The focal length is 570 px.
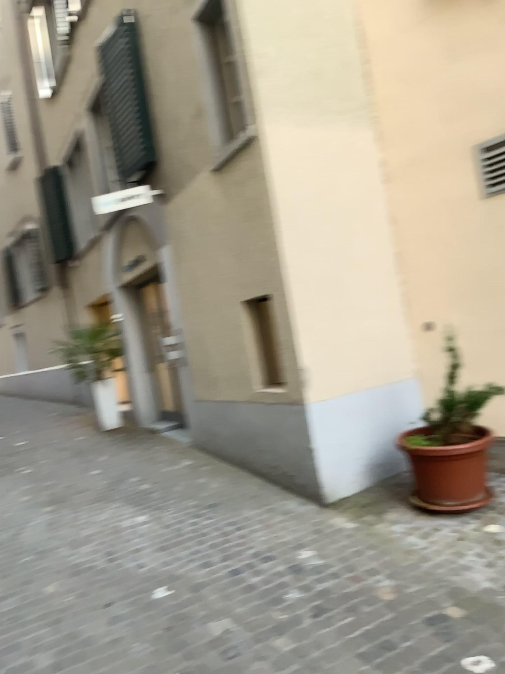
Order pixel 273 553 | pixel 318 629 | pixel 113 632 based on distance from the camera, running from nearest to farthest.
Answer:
pixel 318 629 < pixel 113 632 < pixel 273 553

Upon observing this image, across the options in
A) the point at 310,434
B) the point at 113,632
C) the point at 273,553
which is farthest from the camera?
the point at 310,434

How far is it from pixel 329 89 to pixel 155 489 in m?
3.49

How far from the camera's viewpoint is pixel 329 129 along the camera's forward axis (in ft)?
14.1

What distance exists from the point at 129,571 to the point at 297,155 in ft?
9.86

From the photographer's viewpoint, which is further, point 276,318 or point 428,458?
point 276,318

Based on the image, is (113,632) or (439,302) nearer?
(113,632)

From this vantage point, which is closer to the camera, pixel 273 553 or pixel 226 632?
pixel 226 632

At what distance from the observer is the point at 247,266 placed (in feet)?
14.4

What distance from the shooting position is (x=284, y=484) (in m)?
4.43

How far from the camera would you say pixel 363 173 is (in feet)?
14.5

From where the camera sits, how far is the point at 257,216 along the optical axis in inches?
164

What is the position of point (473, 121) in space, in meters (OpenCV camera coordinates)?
(1.48, -1.44, 3.82)

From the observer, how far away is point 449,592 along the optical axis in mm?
2680

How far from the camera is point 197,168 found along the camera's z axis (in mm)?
4930

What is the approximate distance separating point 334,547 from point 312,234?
215 cm

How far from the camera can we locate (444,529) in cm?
330

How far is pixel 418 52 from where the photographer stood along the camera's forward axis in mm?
4078

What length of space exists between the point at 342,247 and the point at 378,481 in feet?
5.81

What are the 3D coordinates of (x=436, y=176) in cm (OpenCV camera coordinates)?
(132, -114, 408)

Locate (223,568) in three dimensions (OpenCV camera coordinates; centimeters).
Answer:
(-17, 131, 319)

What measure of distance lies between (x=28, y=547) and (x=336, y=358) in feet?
8.23

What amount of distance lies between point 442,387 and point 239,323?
1665 millimetres
